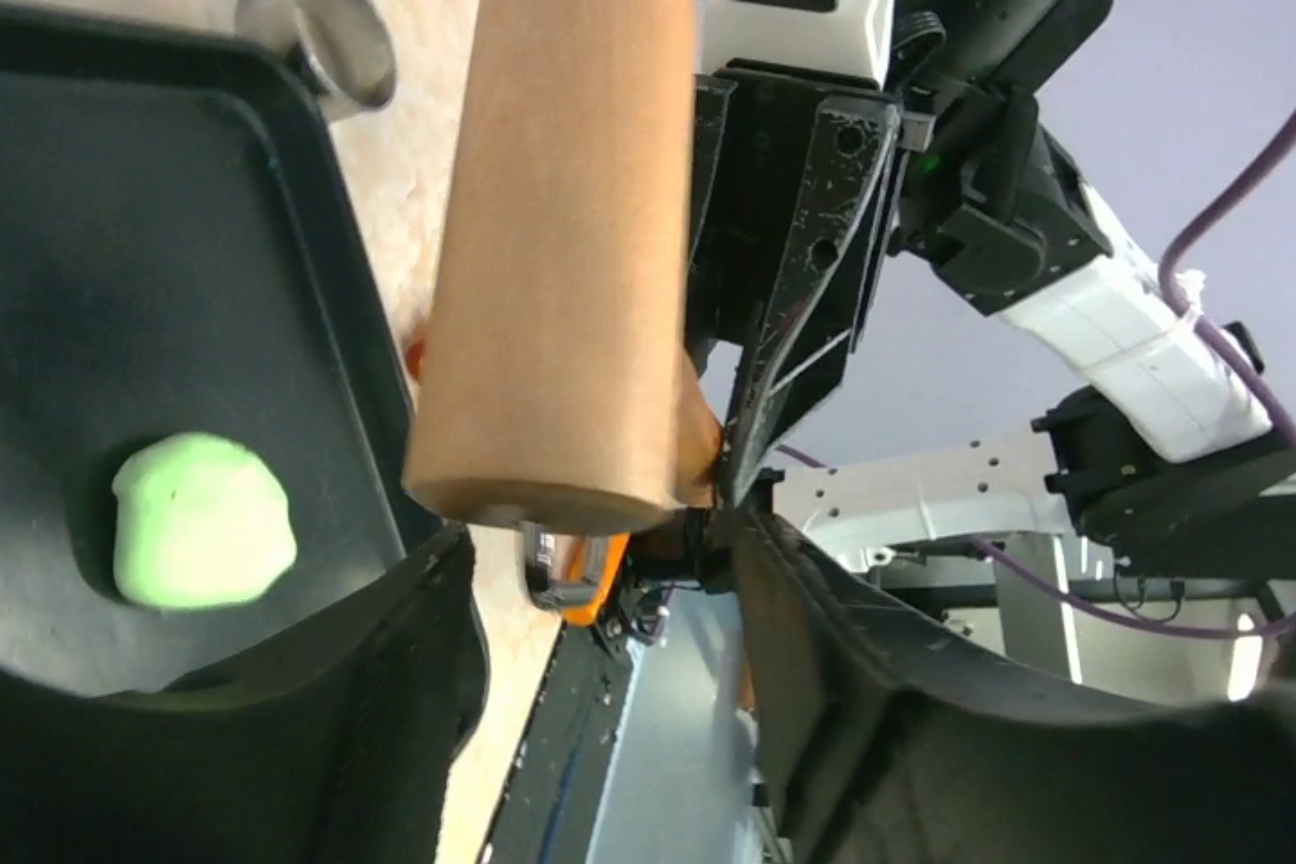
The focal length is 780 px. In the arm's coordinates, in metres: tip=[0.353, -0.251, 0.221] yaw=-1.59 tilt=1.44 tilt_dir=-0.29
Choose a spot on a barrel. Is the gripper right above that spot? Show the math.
Barrel: at (562, 270)
Where the gripper would land: (8, 612)
Gap right in the picture ≈ -0.059 m (as if seen from straight overhead; perspective puts the point's pixel right of the landing spot)
Gap up in the picture ≈ 0.017 m
Picture right, in the arm's axes = (cos(yaw), sin(yaw)) = (cos(-1.59), sin(-1.59)) = (-0.019, -1.000)
Picture up, in the arm's axes = (-sin(yaw), cos(yaw)) = (1.000, -0.019)
Move = gap right * picture right + gap up * picture up = -0.059 * (-0.019, -1.000) + 0.017 * (1.000, -0.019) = (0.018, 0.059) m
New position = tip + move = (0.353, -0.251) + (0.018, 0.059) = (0.371, -0.192) m
Distance to move = sqrt(0.018^2 + 0.059^2) = 0.062 m
Lined up (within 0.02 m)? 0.062 >= 0.02, so no
